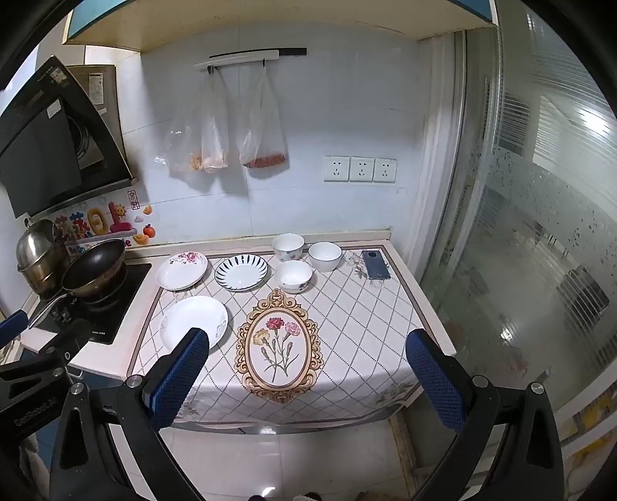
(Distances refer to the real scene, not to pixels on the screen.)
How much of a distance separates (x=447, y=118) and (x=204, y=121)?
2.358ft

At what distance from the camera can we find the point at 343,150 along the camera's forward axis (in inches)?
28.35

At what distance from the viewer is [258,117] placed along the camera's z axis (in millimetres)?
595

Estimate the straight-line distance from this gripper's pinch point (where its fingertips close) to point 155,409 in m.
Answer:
0.090

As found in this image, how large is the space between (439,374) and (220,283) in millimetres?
746

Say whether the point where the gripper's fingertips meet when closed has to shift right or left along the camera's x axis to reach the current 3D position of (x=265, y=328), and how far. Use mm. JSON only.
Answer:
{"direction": "left", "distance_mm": 108}

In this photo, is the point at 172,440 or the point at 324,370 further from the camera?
the point at 172,440

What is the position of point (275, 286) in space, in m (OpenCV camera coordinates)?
(-0.097, 0.075, 0.741)

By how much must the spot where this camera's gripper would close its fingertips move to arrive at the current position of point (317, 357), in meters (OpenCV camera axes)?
(0.026, 0.191, 0.411)

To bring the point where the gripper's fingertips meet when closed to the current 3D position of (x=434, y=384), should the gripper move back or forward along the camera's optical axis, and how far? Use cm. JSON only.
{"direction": "back", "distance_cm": 5.1}

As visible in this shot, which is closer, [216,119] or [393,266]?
[216,119]

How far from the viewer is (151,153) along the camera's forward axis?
0.635m

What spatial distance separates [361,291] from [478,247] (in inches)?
15.36

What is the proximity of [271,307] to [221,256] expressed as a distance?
33.4 cm

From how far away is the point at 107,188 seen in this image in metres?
0.592

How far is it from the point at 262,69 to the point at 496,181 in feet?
2.378

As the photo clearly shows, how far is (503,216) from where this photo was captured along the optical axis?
1.485 ft

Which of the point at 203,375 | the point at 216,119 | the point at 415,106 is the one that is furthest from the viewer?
the point at 415,106

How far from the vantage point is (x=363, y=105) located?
62.6 cm

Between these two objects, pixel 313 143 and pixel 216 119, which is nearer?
pixel 216 119

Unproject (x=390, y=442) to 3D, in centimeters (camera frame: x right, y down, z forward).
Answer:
(43.5, 92.8, 91.2)

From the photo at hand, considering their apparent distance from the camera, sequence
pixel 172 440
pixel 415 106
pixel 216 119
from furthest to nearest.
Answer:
1. pixel 172 440
2. pixel 415 106
3. pixel 216 119

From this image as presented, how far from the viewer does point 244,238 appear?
0.889 meters

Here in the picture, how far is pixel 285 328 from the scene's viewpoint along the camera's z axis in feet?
2.005

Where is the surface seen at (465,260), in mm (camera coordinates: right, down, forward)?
(500, -5, 630)

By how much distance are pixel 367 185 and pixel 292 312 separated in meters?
0.511

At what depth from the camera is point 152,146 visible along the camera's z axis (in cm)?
61.8
